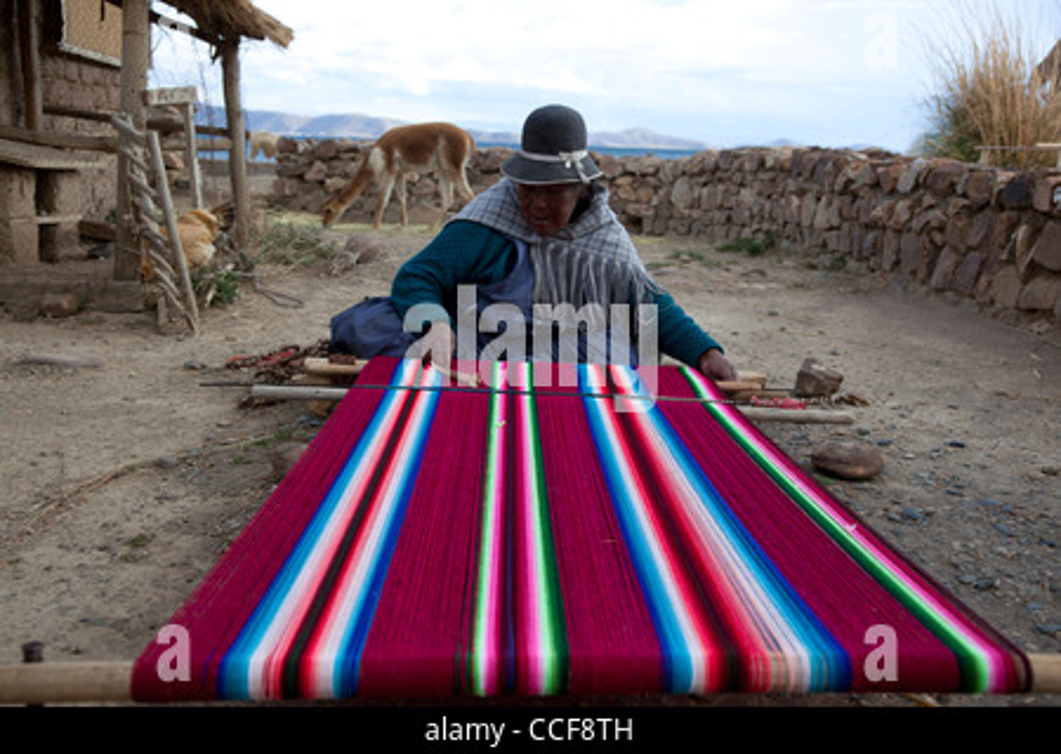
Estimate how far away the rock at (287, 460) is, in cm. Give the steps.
Edge pixels: (305, 443), (275, 480)
Actual span ≈ 13.8 cm
Span in pixels = √((305 - 275)² + (480 - 443)²) = 48 px
Focal length ≈ 830 px
Distance = focal length × actual span / span in pixels = 830 × 13.8 / 48 = 238.6 cm
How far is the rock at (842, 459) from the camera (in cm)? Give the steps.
Edge pixels: (809, 458), (884, 465)
Actual span ≈ 24.1 cm
Span in pixels = √((884 - 809)² + (465 - 458)²) = 75 px
Distance = focal length × actual span / span in pixels = 830 × 24.1 / 75 = 266.7 cm
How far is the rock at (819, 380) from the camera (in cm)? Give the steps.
Edge pixels: (795, 378), (844, 378)
Actual span ≈ 20.0 cm
Span in pixels = 844 - 795 = 49 px
Distance = focal length × actual span / span in pixels = 830 × 20.0 / 49 = 338.8 cm
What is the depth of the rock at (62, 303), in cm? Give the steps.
Edge pixels: (40, 305), (80, 305)
Actual span ≈ 22.0 cm
Span in pixels = 80 - 40 = 40 px
Distance = focal length × actual span / span in pixels = 830 × 22.0 / 40 = 456.5 cm
